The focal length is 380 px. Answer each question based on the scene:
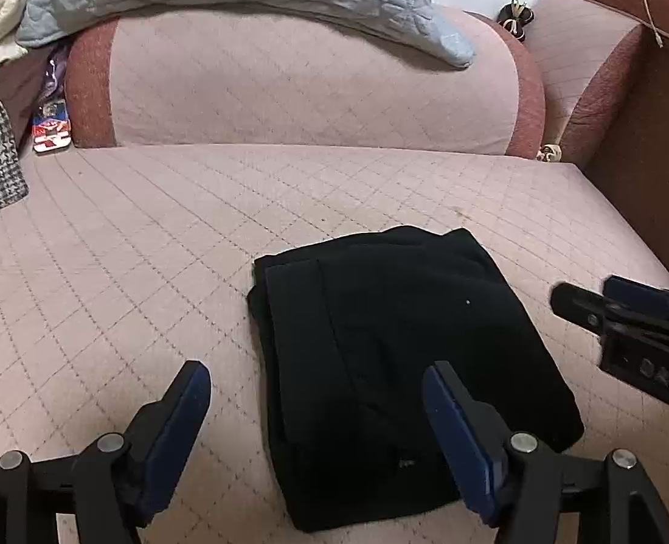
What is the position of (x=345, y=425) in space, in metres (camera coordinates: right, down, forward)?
(0.006, 0.080, 0.183)

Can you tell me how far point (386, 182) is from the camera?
0.431m

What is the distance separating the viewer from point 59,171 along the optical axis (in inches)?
14.60

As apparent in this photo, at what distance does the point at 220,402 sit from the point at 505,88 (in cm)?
60.0

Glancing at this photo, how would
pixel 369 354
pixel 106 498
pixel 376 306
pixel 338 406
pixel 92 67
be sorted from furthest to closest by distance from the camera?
pixel 92 67 → pixel 376 306 → pixel 369 354 → pixel 338 406 → pixel 106 498

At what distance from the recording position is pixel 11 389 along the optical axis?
0.178 meters

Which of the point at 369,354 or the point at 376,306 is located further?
the point at 376,306

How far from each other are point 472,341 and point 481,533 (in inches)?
4.98

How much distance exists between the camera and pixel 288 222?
35.0 cm

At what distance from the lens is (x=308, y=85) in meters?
0.460

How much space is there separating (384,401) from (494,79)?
54.2cm

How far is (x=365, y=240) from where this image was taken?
1.053 feet

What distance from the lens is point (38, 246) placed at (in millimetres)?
275

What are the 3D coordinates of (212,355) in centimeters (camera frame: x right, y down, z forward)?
(-8.2, 5.7, 23.9)

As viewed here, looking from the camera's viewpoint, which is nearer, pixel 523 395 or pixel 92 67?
pixel 523 395

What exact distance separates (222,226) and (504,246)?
292 mm

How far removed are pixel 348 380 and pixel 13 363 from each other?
0.241 metres

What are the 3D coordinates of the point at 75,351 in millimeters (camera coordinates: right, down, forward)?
(-184, 58, 215)

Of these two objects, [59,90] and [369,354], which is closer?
[369,354]

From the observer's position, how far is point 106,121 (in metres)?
0.423

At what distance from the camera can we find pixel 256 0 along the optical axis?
15.62 inches

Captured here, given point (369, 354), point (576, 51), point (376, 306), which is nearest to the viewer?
point (369, 354)

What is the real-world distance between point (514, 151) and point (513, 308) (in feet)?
1.451
